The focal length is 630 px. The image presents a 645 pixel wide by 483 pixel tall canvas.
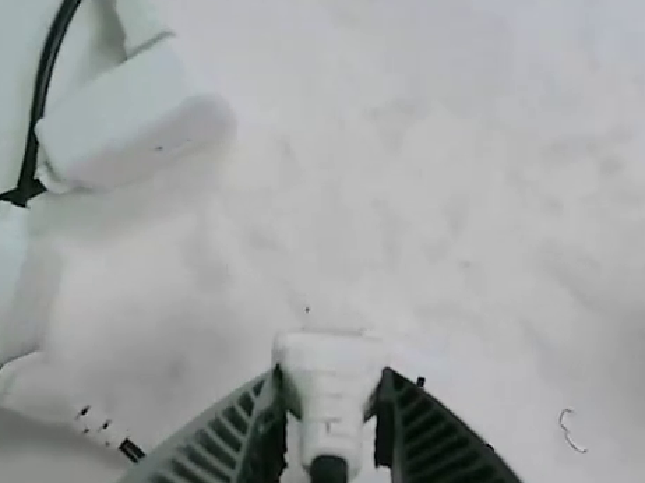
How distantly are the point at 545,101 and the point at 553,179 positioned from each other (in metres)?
0.024

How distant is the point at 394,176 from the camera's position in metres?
0.199

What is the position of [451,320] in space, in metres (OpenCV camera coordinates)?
(0.040, 0.025, 0.194)

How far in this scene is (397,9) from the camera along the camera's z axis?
20.3cm

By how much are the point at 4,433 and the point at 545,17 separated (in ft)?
0.712

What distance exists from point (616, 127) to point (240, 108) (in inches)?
4.59

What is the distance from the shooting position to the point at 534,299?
0.631 feet

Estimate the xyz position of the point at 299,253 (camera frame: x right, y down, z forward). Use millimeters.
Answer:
(-7, 4, 200)

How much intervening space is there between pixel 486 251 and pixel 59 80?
0.492ft

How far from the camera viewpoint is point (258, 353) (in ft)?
0.654

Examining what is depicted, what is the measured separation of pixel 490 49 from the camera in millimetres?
199

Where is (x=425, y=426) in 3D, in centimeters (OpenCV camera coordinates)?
(1.8, 3.3, 10.9)

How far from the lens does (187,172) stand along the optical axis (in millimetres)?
206

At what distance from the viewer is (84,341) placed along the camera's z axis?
0.206 meters

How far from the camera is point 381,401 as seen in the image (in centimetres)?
11.8

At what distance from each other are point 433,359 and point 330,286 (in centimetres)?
3.9

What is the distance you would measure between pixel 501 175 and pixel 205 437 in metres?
0.129

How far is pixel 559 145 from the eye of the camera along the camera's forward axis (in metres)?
0.194
